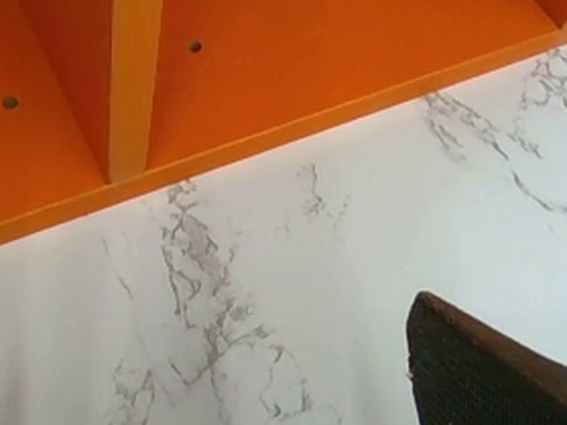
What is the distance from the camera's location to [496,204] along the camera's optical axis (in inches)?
10.77

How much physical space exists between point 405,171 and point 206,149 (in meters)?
0.07

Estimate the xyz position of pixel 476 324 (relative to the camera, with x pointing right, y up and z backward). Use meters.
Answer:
(0.031, -0.018, -0.135)

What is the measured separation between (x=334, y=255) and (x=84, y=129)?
0.283 feet

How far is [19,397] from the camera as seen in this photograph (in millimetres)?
210

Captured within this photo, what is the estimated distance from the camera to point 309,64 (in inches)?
10.81

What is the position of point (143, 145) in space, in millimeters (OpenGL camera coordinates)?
(-41, 19, -226)

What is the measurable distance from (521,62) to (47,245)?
7.34 inches

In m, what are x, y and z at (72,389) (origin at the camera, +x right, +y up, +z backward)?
(-0.058, -0.049, -0.214)

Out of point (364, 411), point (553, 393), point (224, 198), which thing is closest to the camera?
point (553, 393)

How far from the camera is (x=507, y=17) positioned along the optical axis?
0.993 ft

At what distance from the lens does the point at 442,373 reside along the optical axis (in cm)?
13.8

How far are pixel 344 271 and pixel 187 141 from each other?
0.06 meters

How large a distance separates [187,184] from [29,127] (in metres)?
0.05

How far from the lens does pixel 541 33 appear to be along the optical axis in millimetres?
302

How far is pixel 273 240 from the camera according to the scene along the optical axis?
0.820ft

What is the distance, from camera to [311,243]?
0.25m

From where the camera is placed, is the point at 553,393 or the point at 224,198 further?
the point at 224,198

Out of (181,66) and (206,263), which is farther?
(181,66)

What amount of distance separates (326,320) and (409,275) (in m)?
0.03

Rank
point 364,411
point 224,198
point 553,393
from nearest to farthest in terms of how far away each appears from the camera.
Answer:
point 553,393
point 364,411
point 224,198

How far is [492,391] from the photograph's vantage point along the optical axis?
116mm

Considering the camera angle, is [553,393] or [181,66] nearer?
[553,393]
